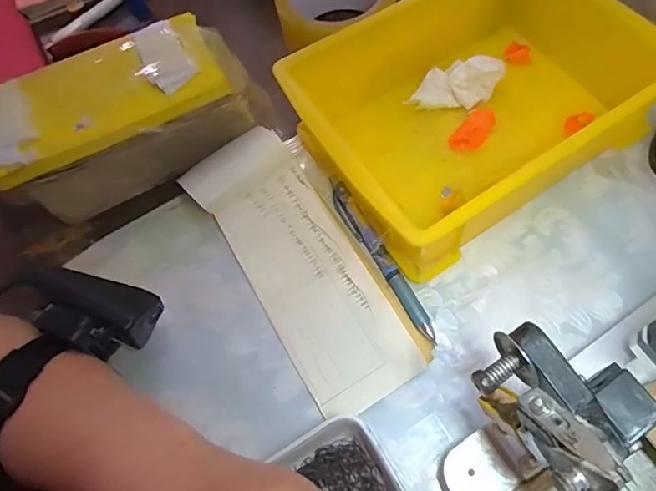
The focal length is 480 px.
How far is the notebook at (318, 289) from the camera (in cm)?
33.4
